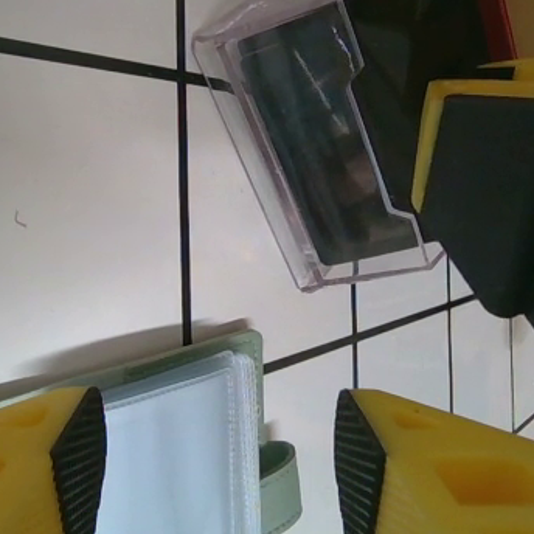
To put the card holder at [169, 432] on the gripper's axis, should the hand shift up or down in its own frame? down
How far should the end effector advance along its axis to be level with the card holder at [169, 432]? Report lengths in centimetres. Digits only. 6.3
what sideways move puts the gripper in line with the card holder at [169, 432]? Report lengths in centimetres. 1.4 left
